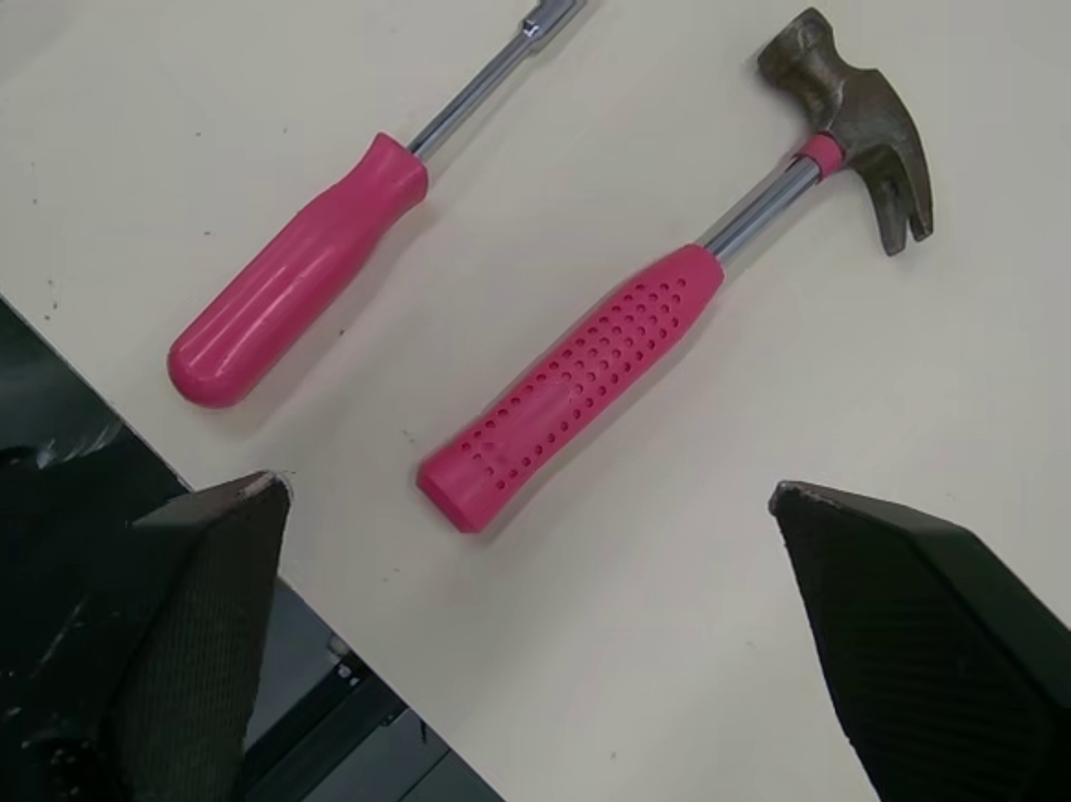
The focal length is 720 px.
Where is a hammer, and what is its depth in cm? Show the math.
Location: (863, 129)
Opposite edges: (459, 529), (894, 94)
Apparent size = sqrt((894 - 459)**2 + (529 - 94)**2) = 615 px
Physical size ~ 17.4 cm
Distance from the camera = focal length * physical size / apparent size = 720 * 17.4 / 615 = 20.4 cm
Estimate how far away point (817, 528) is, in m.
0.09
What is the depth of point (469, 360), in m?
0.20
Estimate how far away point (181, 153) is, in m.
0.20
